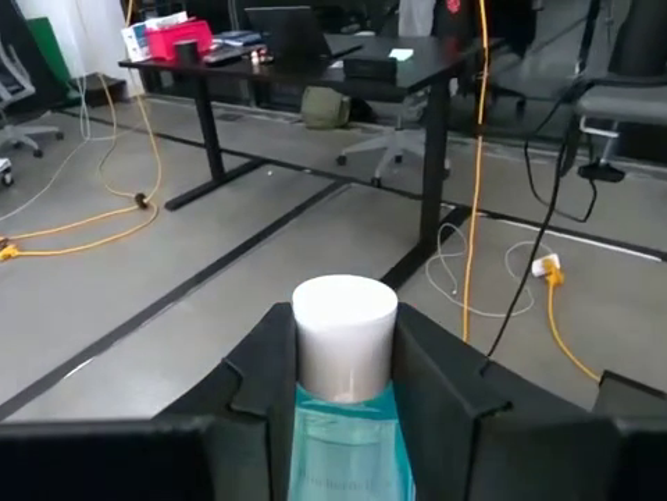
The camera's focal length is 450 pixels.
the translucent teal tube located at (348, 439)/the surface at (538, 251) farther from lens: the surface at (538, 251)
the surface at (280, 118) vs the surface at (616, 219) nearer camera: the surface at (616, 219)
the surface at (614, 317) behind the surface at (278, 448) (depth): 1.52 metres
